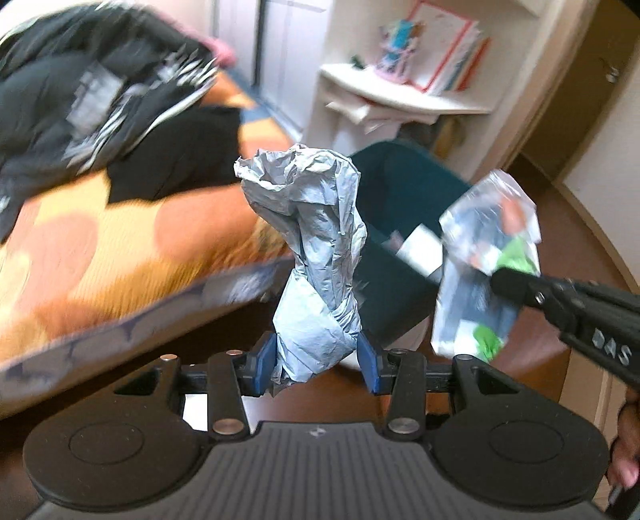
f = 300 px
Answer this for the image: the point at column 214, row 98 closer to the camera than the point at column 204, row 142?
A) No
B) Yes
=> A)
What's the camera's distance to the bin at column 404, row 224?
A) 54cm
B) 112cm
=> A)
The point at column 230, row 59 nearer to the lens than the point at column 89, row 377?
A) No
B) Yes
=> A)
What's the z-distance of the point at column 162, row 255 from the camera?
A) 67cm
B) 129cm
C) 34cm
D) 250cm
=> C)
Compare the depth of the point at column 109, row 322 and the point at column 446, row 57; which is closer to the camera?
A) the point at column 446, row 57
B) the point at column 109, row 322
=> B)
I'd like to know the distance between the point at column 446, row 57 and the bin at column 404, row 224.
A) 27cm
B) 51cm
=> B)
